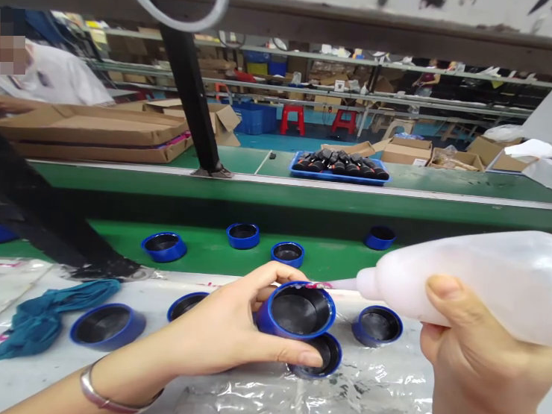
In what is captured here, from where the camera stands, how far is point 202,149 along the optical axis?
655 millimetres

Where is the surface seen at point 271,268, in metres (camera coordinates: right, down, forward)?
(-0.003, 0.072, 0.205)

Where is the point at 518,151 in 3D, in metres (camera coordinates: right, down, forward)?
(1.058, -0.332, 0.892)

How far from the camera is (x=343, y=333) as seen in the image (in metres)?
0.299

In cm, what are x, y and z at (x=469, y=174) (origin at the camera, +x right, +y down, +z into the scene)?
(78.9, -18.2, 85.9)

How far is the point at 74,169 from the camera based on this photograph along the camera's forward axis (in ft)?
2.572

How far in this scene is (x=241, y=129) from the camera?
11.597 feet

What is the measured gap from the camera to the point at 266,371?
26.5cm

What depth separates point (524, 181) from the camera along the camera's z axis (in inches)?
31.96

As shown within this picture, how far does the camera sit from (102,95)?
121.0 cm

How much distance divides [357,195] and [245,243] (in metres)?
0.358

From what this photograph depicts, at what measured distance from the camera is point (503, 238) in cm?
9.2

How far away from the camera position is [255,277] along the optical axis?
20.0 cm
